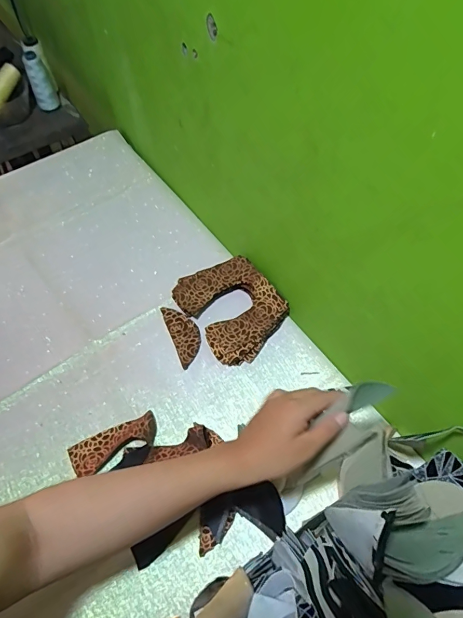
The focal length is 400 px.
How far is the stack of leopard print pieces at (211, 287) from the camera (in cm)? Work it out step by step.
Edge pixels: (185, 276), (249, 363)
True span ≈ 16.9 cm
Apparent span = √((249 − 185)² + (363 − 276)²) = 108 px
Depth = focal length × true span / apparent span = 400 × 16.9 / 108 = 62.6 cm
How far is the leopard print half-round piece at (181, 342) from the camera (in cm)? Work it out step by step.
Edge pixels: (162, 307), (187, 369)
True span ≈ 10.3 cm
Apparent span = √((187 − 162)² + (369 − 307)²) = 67 px
Depth = focal length × true span / apparent span = 400 × 10.3 / 67 = 61.5 cm
